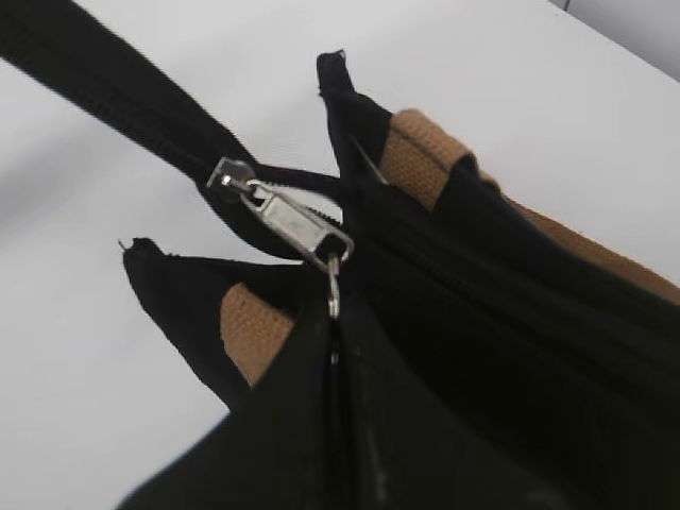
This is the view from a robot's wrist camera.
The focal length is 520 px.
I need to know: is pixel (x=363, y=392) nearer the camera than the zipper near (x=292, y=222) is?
Yes.

